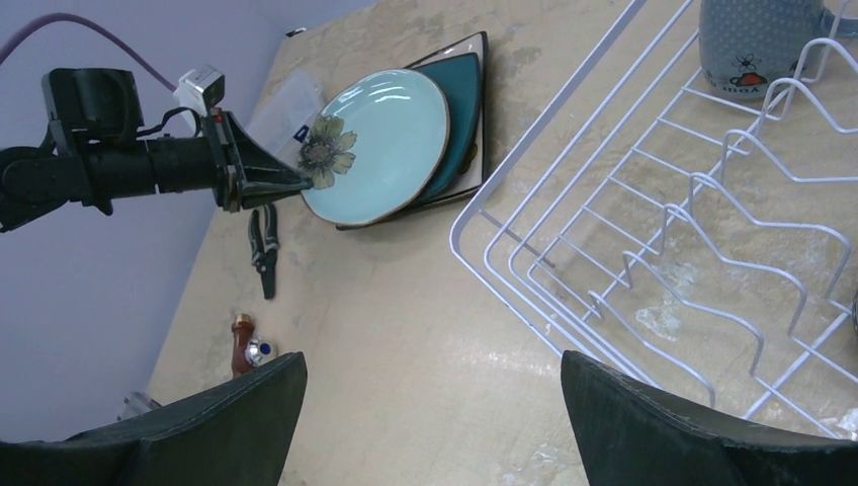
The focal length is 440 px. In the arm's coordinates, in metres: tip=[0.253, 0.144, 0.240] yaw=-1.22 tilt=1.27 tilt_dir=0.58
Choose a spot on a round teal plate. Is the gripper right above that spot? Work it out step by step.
Round teal plate: at (370, 154)
Going straight down, the gripper lands at: (618, 412)
Gap right in the image ≈ -0.211 m
Gap up in the image ≈ 0.294 m
Image right, in the arm's axes = (cos(yaw), sin(yaw)) = (cos(-1.22), sin(-1.22)) = (0.344, -0.939)
Image up, in the arm's axes = (-sin(yaw), cos(yaw)) = (0.939, 0.344)
Move = gap right · image right + gap up · image up = -0.211 · (0.344, -0.939) + 0.294 · (0.939, 0.344) = (0.203, 0.299) m
New position = tip + move = (0.253, 0.144) + (0.203, 0.299) = (0.456, 0.443) m
Length of the move = √(0.203² + 0.299²) = 0.361 m
Lined up (within 0.02 m)? 0.361 ≥ 0.02, so no
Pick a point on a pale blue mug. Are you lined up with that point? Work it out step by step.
Pale blue mug: at (758, 32)
Going straight down, the gripper lands at: (618, 412)
Gap right in the image ≈ 0.145 m
Gap up in the image ≈ 0.200 m
Image right, in the arm's axes = (cos(yaw), sin(yaw)) = (cos(-1.22), sin(-1.22)) = (0.344, -0.939)
Image up, in the arm's axes = (-sin(yaw), cos(yaw)) = (0.939, 0.344)
Move = gap right · image right + gap up · image up = 0.145 · (0.344, -0.939) + 0.200 · (0.939, 0.344) = (0.238, -0.067) m
New position = tip + move = (0.253, 0.144) + (0.238, -0.067) = (0.491, 0.077) m
Length of the move = √(0.238² + (-0.067)²) = 0.247 m
Lined up (within 0.02 m)? 0.247 ≥ 0.02, so no
